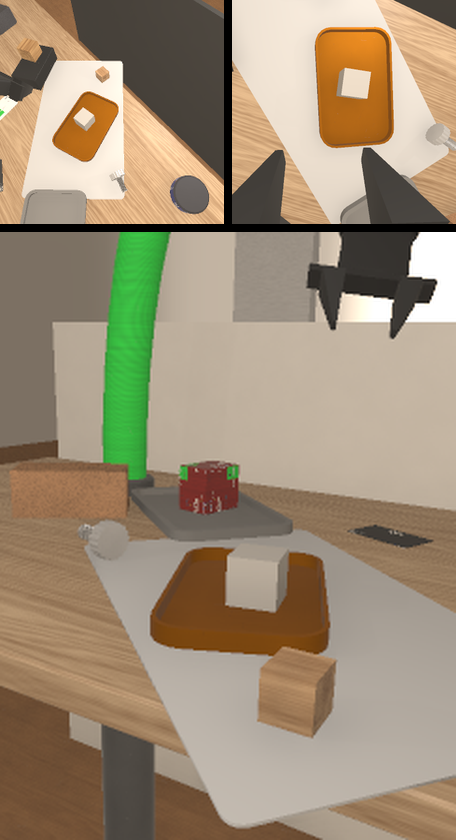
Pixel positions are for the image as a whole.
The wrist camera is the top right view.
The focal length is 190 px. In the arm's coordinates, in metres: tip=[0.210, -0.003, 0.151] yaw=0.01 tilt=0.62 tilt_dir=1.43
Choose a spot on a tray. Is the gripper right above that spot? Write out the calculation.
Tray: pixel (351, 112)
Where the gripper would land if lowered straight down: (308, 119)
Offset right in the picture: about 0.074 m
Offset up in the picture: about 0.009 m
Picture right, in the arm's axes = (cos(yaw), sin(yaw)) = (cos(0.01), sin(0.01)) = (1.000, 0.010)
Picture up, in the arm's axes = (-sin(yaw), cos(yaw)) = (-0.010, 1.000)
Move = offset right * picture right + offset up * picture up = 0.074 * (1.000, 0.010) + 0.009 * (-0.010, 1.000) = (0.074, 0.010) m
New position = tip + move = (0.210, -0.003) + (0.074, 0.010) = (0.284, 0.007) m
Distance to move = sqrt(0.074^2 + 0.010^2) = 0.075 m
Lined up (within 0.02 m)? 0.075 >= 0.02, so no
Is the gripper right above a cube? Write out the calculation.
Cube: pixel (353, 83)
Where the gripper would land if lowered straight down: (308, 119)
Offset right in the picture: about 0.068 m
Offset up in the picture: about 0.056 m
Picture right, in the arm's axes = (cos(yaw), sin(yaw)) = (cos(0.01), sin(0.01)) = (1.000, 0.010)
Picture up, in the arm's axes = (-sin(yaw), cos(yaw)) = (-0.010, 1.000)
Move = offset right * picture right + offset up * picture up = 0.068 * (1.000, 0.010) + 0.056 * (-0.010, 1.000) = (0.067, 0.057) m
New position = tip + move = (0.210, -0.003) + (0.067, 0.057) = (0.277, 0.054) m
Distance to move = sqrt(0.067^2 + 0.057^2) = 0.088 m
Lined up (within 0.02 m)? 0.088 >= 0.02, so no
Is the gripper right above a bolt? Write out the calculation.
Bolt: pixel (441, 136)
Where the gripper would land if lowered straight down: (308, 119)
Offset right in the picture: about 0.220 m
Offset up in the picture: about -0.033 m
Picture right, in the arm's axes = (cos(yaw), sin(yaw)) = (cos(0.01), sin(0.01)) = (1.000, 0.010)
Picture up, in the arm's axes = (-sin(yaw), cos(yaw)) = (-0.010, 1.000)
Move = offset right * picture right + offset up * picture up = 0.220 * (1.000, 0.010) + (-0.033) * (-0.010, 1.000) = (0.220, -0.031) m
New position = tip + move = (0.210, -0.003) + (0.220, -0.031) = (0.430, -0.034) m
Distance to move = sqrt(0.220^2 + (-0.031)^2) = 0.222 m
Lined up (within 0.02 m)? 0.222 >= 0.02, so no
